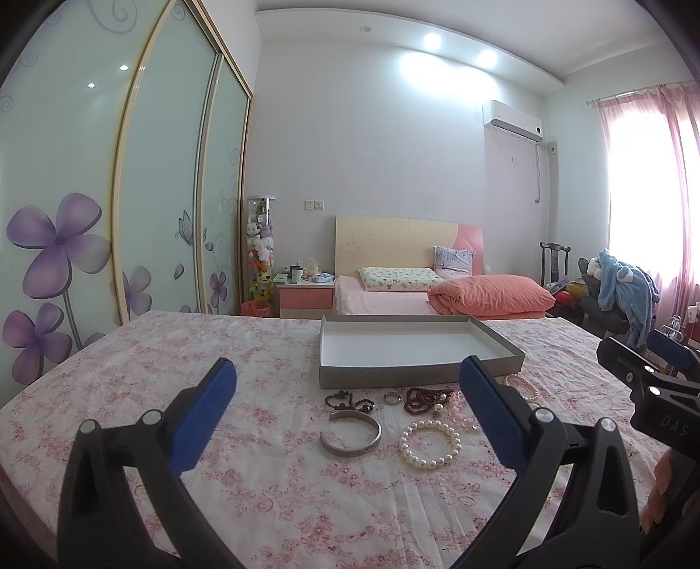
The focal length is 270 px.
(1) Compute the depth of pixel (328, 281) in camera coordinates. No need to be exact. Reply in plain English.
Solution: Approximately 7 ft.
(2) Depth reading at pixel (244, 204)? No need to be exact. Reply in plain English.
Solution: It's roughly 7 ft from the lens.
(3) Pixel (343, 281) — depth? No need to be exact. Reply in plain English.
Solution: It's 7 ft away.
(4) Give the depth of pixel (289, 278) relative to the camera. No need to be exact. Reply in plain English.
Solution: The depth is 7 ft.
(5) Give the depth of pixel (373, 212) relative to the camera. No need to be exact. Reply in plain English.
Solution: I'd estimate 8 ft.
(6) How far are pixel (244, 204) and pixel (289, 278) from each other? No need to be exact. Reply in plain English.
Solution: 3 ft or so.
